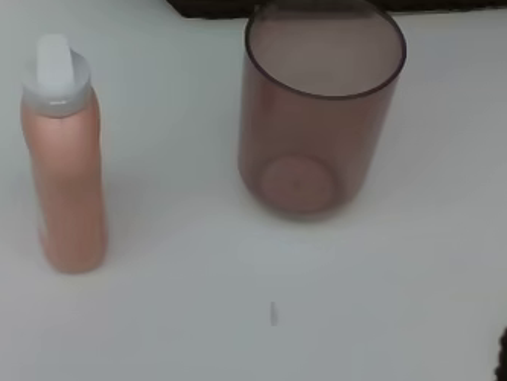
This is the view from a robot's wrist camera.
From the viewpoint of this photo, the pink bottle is 380mm away.
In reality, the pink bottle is 29mm wide.
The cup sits 382mm from the camera.
